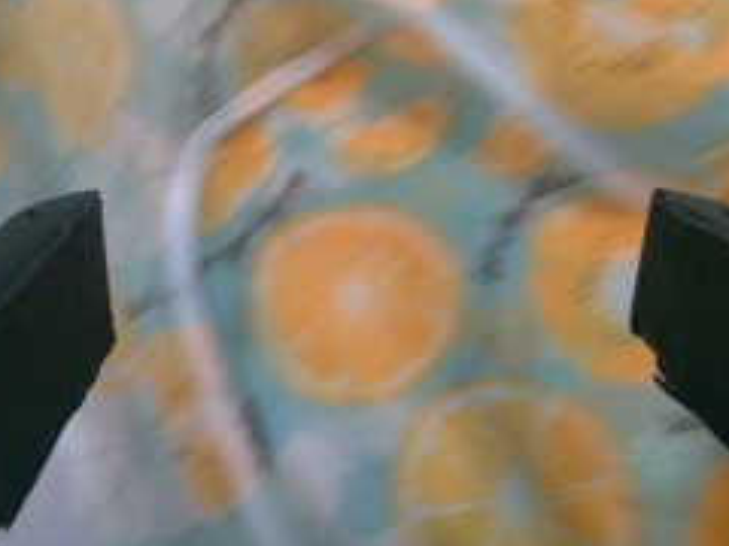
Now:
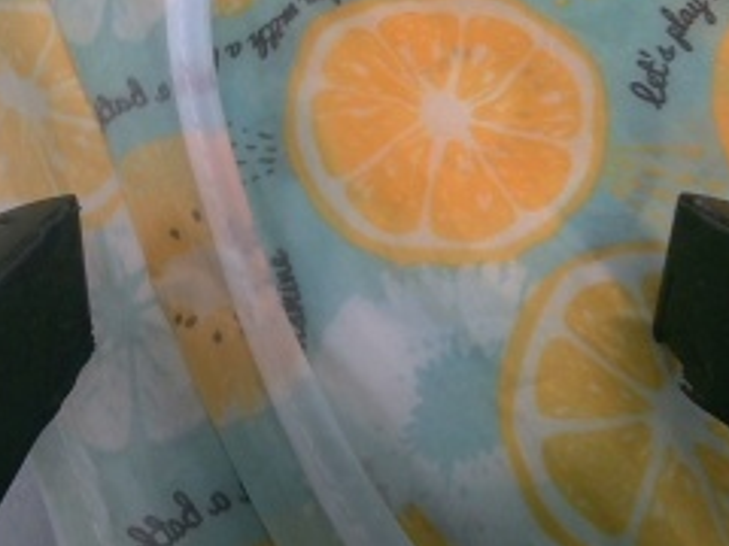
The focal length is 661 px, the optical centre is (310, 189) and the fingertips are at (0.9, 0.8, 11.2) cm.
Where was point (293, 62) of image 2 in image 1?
[252, 267]
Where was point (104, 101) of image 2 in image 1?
[130, 303]
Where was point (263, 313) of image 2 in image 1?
[236, 443]
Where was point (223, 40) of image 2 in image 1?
[205, 256]
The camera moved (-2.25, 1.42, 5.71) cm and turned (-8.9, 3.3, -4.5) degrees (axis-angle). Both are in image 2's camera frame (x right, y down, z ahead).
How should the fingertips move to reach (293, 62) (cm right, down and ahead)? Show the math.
Match in image 1: (252, 267)
Lens distortion: small
With the camera's turn undone = (252, 267) rotated by (8.9, -3.3, 4.5) degrees = (212, 158)
Shift in y = 158 - 62 = 96 px
Pixels from centre = 158 - 189 = -31 px
Depth = (focal length * move down - pixels from centre * move ahead) / shift = (661 * 1.42 - (-31) * 5.71) / 96 = (938.62 - (-177.01)) / 96 = 1115.63 / 96 = 11.6 cm
Right of the camera = (x - centre x) * depth / focal length = (293 - 310) * 11.6 / 661 = -0.3 cm
Down from the camera = (y - centre y) * depth / focal length = (62 - 189) * 11.6 / 661 = -2.2 cm
From the fingertips = (right, down, depth) - fingertips = (-0.3, -2.2, 11.6) - (0.9, 0.8, 11.2) = (-1.2, -3.0, 0.4) cm
If I closed now, would that point be between the fingertips? no
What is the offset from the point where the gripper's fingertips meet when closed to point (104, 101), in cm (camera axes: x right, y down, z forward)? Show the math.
Match in image 1: (130, 303)
Lens distortion: small
With the camera's turn undone = (130, 303) rotated by (8.9, -3.3, 4.5) degrees = (87, 184)
Shift in y = 184 - 101 = 83 px
Pixels from centre = 184 - 189 = -5 px
Depth = (focal length * move down - pixels from centre * move ahead) / shift = (661 * 1.42 - (-5) * 5.71) / 83 = (938.62 - (-28.55)) / 83 = 967.17 / 83 = 11.7 cm
Right of the camera = (x - centre x) * depth / focal length = (104 - 310) * 11.7 / 661 = -3.6 cm
Down from the camera = (y - centre y) * depth / focal length = (101 - 189) * 11.7 / 661 = -1.6 cm
From the fingertips = (right, down, depth) - fingertips = (-3.6, -1.6, 11.7) - (0.9, 0.8, 11.2) = (-4.5, -2.4, 0.5) cm
If I closed now, would that point be between the fingertips? no
